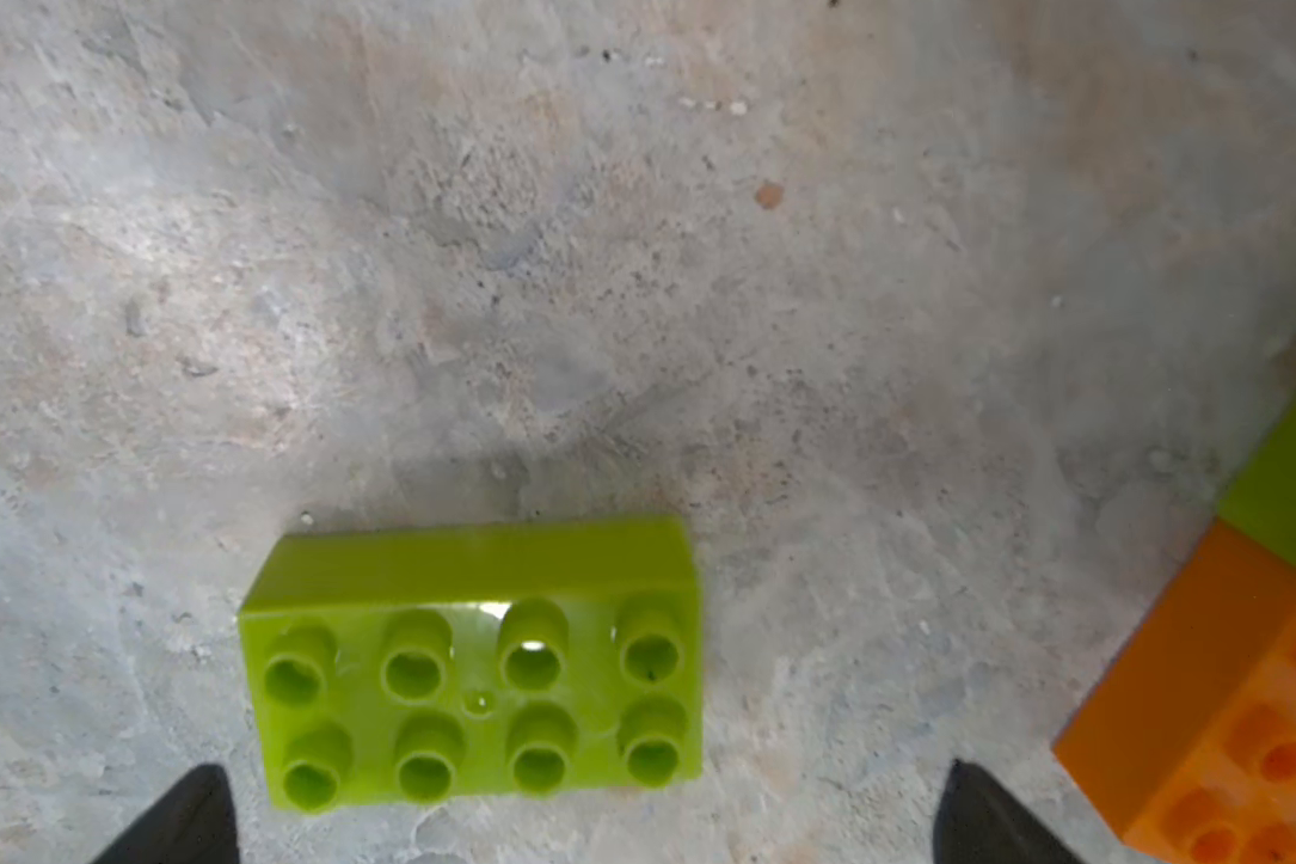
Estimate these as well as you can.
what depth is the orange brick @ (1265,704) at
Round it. Approximately 12 cm
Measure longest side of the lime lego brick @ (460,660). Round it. Approximately 6 cm
